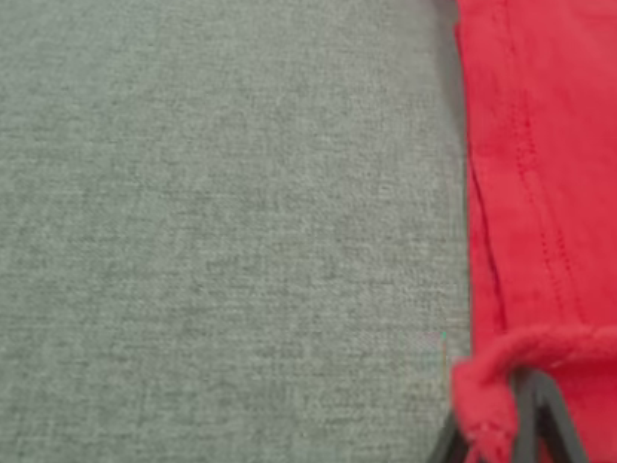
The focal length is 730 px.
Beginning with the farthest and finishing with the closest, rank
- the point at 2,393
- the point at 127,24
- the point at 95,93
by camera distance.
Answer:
the point at 127,24 > the point at 95,93 > the point at 2,393

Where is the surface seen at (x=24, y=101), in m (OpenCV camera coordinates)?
(-0.071, -0.032, 0.216)

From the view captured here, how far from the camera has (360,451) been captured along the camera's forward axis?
0.416ft

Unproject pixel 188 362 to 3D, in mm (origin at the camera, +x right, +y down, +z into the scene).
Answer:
(-23, 25, 145)

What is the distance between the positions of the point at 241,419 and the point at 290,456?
0.01 metres

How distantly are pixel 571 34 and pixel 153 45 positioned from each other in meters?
0.13

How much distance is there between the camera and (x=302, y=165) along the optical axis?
0.19m

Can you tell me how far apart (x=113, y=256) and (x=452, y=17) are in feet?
0.53

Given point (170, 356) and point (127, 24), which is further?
point (127, 24)

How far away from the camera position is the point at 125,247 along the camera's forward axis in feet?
0.56

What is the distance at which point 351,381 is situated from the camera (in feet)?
0.45

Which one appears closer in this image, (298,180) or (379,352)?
(379,352)

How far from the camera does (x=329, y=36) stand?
248 mm

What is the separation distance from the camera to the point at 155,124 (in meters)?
0.21

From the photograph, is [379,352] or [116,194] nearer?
[379,352]

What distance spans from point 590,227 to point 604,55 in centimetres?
8.8

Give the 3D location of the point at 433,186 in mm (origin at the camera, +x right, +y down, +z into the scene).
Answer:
(31, -11, 183)

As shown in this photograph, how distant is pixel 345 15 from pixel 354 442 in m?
0.17

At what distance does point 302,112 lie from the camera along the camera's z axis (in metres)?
0.21

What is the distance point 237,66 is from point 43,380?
0.390ft

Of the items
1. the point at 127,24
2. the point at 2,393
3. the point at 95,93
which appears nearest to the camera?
the point at 2,393

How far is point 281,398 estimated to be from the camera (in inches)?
5.39

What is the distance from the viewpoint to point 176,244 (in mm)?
169
